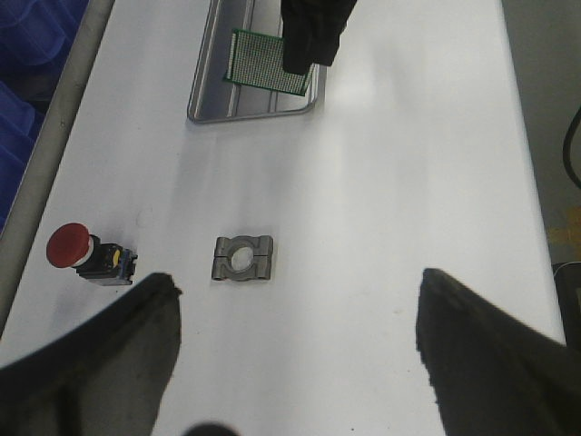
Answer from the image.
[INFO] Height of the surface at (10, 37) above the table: 3.4 in
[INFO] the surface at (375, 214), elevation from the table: 0.0 in
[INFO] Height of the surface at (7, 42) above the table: 3.3 in
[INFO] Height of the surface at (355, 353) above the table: 0.0 in
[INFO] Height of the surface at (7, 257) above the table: 0.8 in
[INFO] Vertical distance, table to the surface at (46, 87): 1.4 in
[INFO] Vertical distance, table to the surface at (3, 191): 1.7 in
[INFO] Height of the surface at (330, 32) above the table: 4.9 in
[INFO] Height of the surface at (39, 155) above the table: 1.0 in
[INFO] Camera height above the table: 14.2 in
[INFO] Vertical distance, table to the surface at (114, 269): 1.2 in
